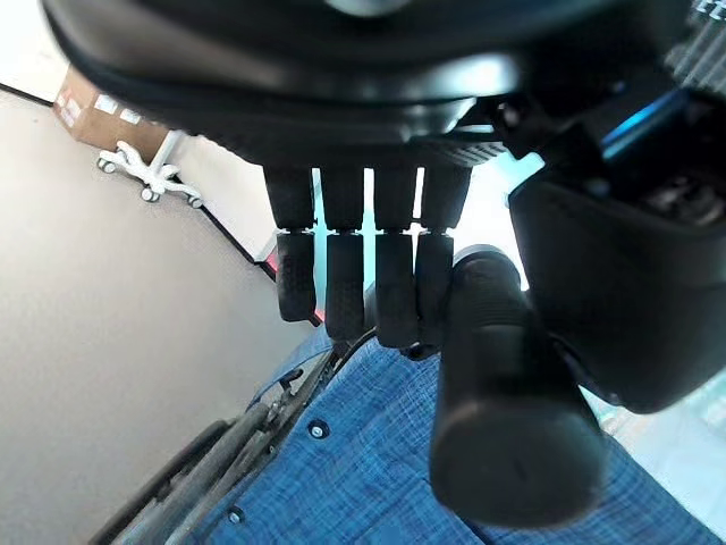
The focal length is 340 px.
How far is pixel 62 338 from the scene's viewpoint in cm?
76.0

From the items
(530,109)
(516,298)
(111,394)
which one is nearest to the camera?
(530,109)

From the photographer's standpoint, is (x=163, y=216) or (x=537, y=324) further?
(x=163, y=216)

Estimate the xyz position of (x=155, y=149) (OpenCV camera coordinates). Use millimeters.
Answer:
(-1060, -645, 1621)

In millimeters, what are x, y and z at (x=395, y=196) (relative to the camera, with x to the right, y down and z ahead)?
(4, -25, 96)

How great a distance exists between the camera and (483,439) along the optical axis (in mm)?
66

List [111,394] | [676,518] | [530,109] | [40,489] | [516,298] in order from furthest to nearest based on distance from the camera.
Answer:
1. [111,394]
2. [40,489]
3. [676,518]
4. [516,298]
5. [530,109]

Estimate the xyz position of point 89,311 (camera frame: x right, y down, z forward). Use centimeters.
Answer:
(-73.8, 6.5, 86.7)

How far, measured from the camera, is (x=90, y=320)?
2.785ft

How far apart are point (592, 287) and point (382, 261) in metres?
0.06

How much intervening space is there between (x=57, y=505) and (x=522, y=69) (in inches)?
32.10

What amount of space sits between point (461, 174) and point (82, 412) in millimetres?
886

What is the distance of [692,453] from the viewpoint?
907 millimetres

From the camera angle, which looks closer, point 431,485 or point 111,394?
point 431,485

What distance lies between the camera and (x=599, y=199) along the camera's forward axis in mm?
56

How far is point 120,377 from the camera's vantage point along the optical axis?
0.79 metres

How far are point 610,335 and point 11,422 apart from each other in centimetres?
86.8

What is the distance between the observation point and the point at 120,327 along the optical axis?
905 millimetres

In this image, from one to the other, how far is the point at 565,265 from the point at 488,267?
0.04 meters

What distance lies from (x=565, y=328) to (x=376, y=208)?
5.8 cm

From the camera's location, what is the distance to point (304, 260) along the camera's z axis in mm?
109

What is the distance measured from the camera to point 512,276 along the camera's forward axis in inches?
3.92

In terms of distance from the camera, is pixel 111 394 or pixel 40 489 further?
pixel 111 394
